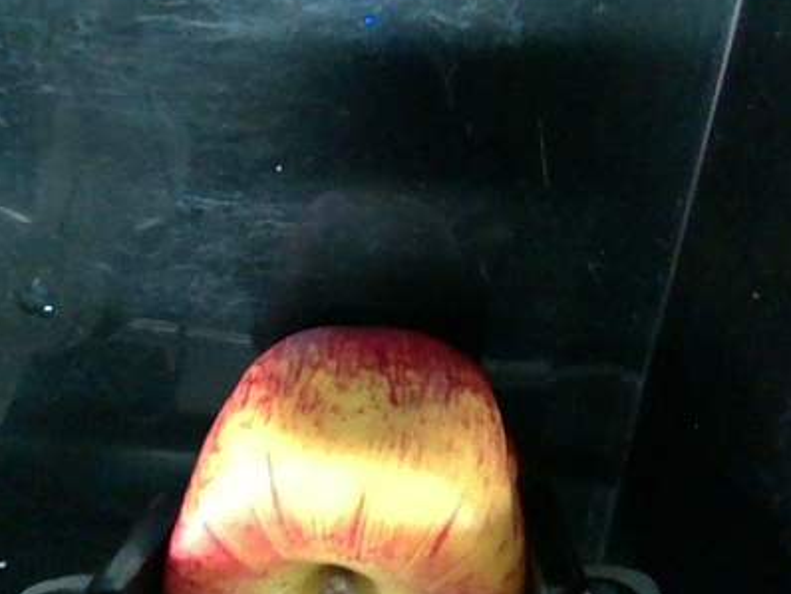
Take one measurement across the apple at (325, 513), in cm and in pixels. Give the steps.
True size ≈ 5.9 cm
Edges: (179, 513), (521, 513)
Apparent size = 521 − 179 = 342 px
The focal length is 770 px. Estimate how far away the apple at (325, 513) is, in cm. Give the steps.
Depth = focal length × true size / apparent size = 770 × 5.9 / 342 = 13.3 cm
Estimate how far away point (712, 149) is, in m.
0.167
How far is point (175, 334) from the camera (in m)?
0.185
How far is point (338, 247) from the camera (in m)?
0.178
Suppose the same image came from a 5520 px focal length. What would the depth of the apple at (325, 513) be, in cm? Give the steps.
Depth = focal length × true size / apparent size = 5520 × 5.9 / 342 = 95.2 cm
